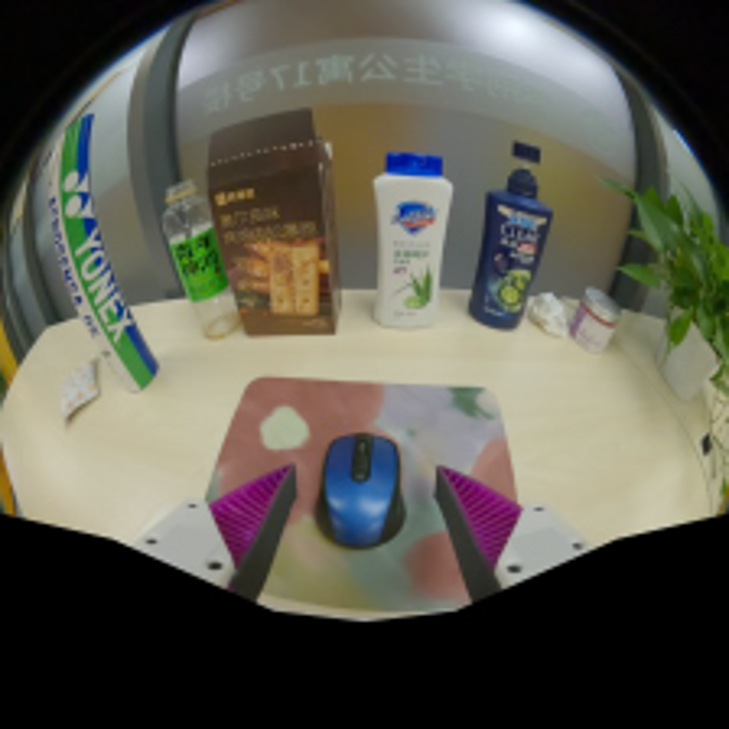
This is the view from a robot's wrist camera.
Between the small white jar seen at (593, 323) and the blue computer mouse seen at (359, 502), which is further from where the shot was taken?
The small white jar
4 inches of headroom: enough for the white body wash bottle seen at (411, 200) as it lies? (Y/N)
N
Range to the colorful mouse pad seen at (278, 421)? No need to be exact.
10 inches
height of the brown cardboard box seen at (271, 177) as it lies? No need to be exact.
9 inches
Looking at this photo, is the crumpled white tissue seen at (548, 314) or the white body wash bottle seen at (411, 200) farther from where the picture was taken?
The crumpled white tissue
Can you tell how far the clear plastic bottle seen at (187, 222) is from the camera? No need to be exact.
9 inches
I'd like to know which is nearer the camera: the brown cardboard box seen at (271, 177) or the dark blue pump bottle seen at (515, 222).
The brown cardboard box
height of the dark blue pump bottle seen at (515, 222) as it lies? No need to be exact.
8 inches
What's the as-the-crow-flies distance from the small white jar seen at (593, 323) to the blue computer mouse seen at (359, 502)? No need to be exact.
14 inches
